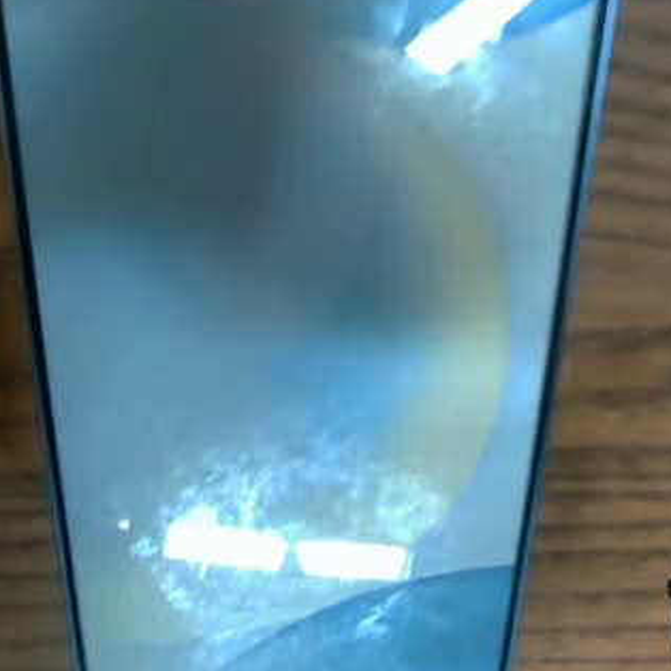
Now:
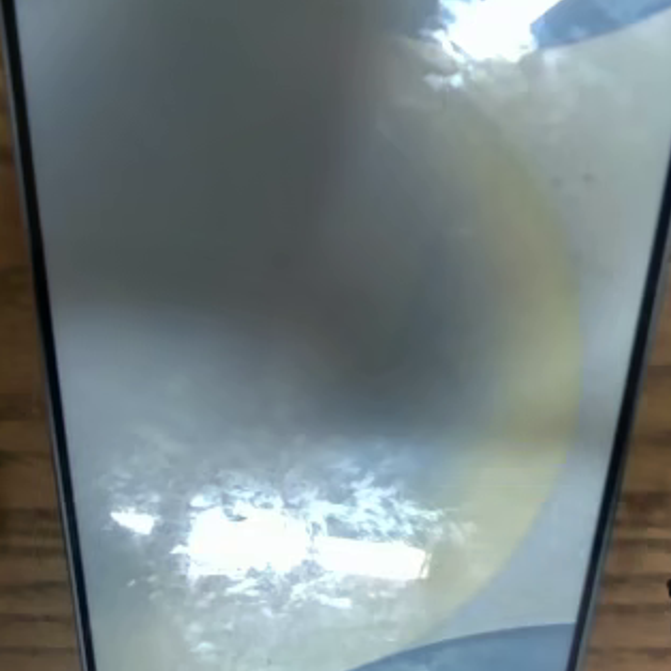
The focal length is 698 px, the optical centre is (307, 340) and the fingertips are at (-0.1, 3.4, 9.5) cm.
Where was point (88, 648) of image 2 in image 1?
[73, 603]
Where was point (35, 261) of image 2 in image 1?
[24, 254]
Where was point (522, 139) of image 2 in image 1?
[449, 129]
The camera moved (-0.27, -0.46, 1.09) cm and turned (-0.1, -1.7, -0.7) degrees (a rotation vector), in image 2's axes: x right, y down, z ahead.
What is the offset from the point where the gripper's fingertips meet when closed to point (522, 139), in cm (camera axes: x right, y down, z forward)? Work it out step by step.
Same point in image 1: (449, 129)
Lens distortion: small
Without the rotation = (449, 129) rotated by (0.1, 1.7, 0.7) degrees = (473, 128)
Shift in x = 473 - 522 = -49 px
Pixels from centre = 473 - 307 = 166 px
Depth = (focal length * move right - pixels from centre * move ahead) / shift = (698 * (-0.27) - 166 * 1.09) / (-49) = (-188.46 - 180.94) / (-49) = -369.4 / (-49) = 7.5 cm
Right of the camera = (x - centre x) * depth / focal length = (522 - 307) * 7.5 / 698 = 2.3 cm
Down from the camera = (y - centre y) * depth / focal length = (139 - 340) * 7.5 / 698 = -2.2 cm
Offset = (right, down, depth) - fingertips = (2.3, -2.2, 7.5) - (-0.1, 3.4, 9.5) = (2.4, -5.6, -2.0) cm
Is that point where the fingertips would close? no
